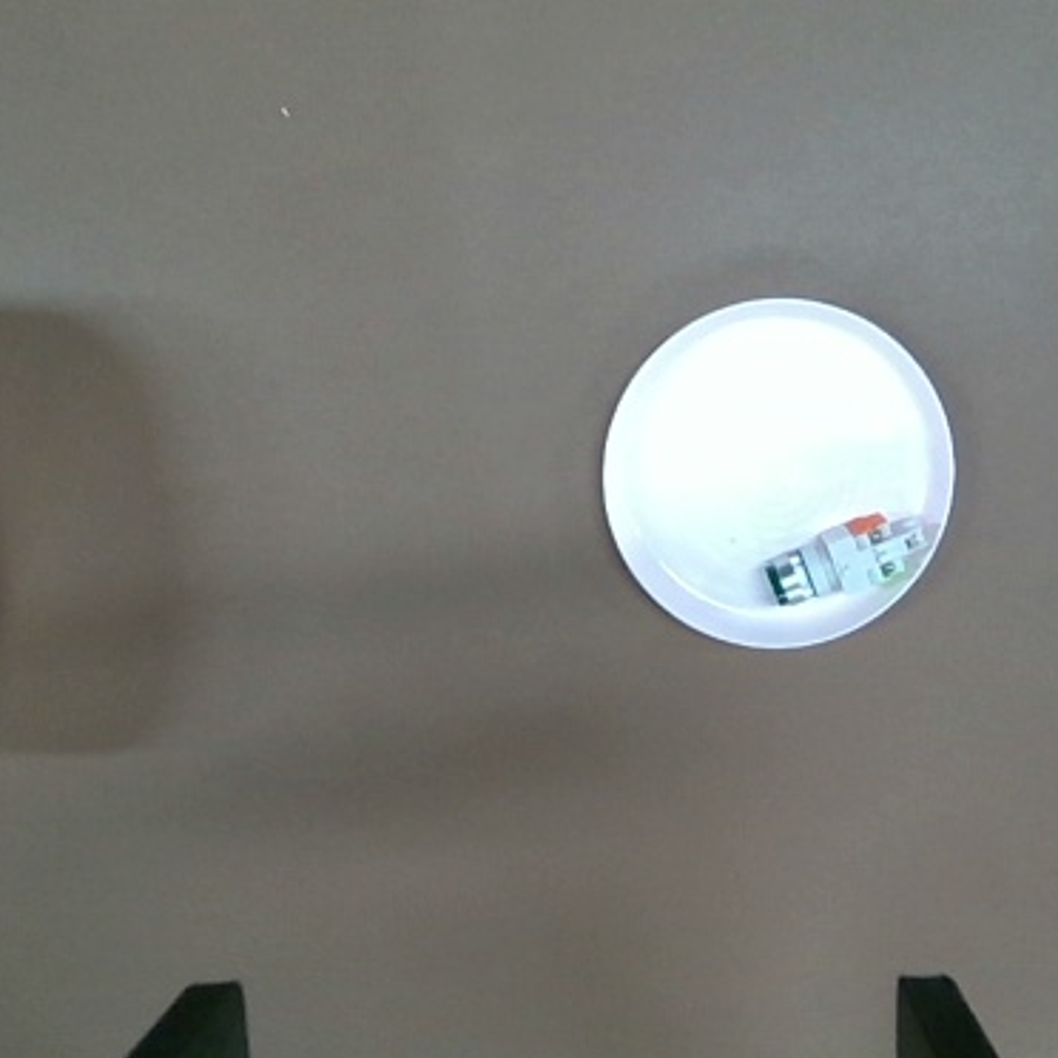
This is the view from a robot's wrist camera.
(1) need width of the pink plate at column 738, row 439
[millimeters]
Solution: The width across the pink plate at column 738, row 439 works out to 187 mm.
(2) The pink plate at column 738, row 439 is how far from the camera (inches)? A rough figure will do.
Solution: The range from the camera to the pink plate at column 738, row 439 is 23 in.
